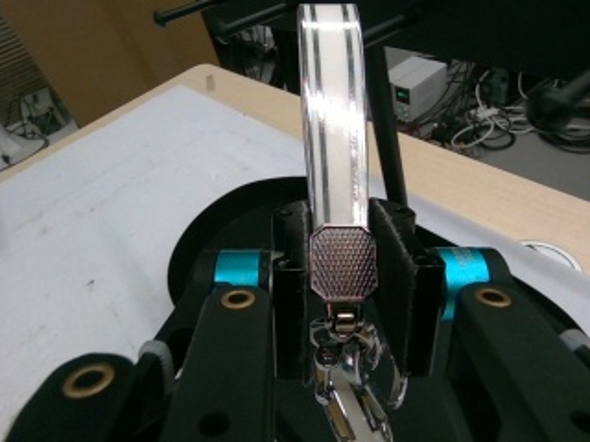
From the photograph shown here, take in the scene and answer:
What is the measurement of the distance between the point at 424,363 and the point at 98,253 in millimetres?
370

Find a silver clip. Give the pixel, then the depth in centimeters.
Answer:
(349, 367), 9.4 centimeters

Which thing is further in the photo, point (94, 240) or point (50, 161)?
point (50, 161)

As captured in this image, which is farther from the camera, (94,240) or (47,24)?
(47,24)

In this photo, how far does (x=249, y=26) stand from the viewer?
169 millimetres

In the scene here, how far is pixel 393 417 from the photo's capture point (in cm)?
21.7

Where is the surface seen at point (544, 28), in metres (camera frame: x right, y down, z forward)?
(0.065, -0.050, 0.103)

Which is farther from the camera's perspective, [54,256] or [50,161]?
[50,161]

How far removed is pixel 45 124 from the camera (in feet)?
6.672

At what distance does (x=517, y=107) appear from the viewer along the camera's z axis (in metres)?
1.435

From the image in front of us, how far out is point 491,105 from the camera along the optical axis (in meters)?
1.459

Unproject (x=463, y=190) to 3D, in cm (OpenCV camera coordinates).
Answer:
(14.8, -2.7, 35.1)

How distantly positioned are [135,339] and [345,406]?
250mm

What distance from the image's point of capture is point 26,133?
6.619 feet

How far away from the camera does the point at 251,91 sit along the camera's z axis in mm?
594

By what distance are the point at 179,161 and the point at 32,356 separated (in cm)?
24.4

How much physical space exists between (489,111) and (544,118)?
157.2 cm

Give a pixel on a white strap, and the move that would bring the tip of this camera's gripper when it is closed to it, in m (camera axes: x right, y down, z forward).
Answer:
(332, 102), offset (-0.001, -0.034, -0.019)

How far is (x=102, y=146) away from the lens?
542 millimetres
